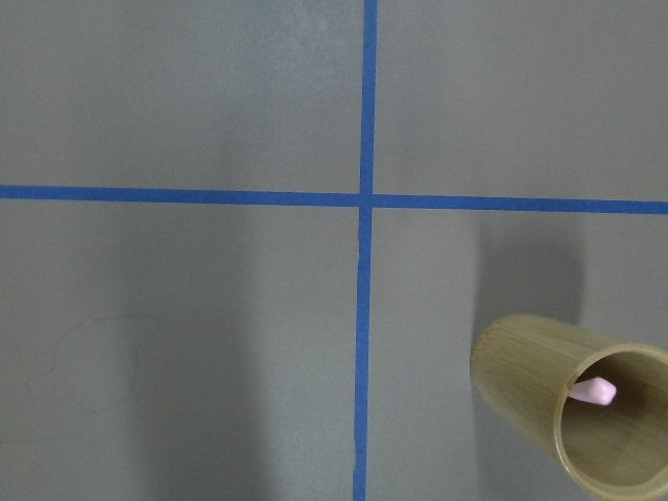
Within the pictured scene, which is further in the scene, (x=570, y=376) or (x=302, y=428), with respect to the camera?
(x=302, y=428)

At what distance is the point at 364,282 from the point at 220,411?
0.146 metres

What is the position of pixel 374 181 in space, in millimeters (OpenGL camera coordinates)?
(30, 52, -366)

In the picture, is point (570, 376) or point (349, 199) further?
point (349, 199)

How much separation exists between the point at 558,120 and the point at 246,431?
0.337 metres

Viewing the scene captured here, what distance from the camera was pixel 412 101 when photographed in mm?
367

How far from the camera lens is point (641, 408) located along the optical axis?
0.286m

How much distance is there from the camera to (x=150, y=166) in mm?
358

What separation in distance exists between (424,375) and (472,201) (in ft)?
0.452

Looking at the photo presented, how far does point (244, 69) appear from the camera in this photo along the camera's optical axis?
361 mm

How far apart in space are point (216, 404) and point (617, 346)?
0.883 feet

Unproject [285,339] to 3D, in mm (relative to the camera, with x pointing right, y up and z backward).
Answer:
(-38, -69, -364)

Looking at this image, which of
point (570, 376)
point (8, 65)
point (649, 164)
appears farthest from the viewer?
point (649, 164)

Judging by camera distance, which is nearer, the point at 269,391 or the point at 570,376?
the point at 570,376

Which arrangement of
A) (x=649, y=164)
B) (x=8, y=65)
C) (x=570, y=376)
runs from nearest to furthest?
(x=570, y=376), (x=8, y=65), (x=649, y=164)

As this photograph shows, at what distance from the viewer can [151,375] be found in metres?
0.360

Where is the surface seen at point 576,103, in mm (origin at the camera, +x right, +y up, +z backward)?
(187, 112, -373)

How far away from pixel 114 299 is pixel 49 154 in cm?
11.6

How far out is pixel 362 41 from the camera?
36.5 cm

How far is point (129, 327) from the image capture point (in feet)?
1.177

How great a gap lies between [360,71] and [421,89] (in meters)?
0.048

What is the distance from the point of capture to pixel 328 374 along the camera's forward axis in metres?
0.366

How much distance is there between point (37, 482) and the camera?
357 mm
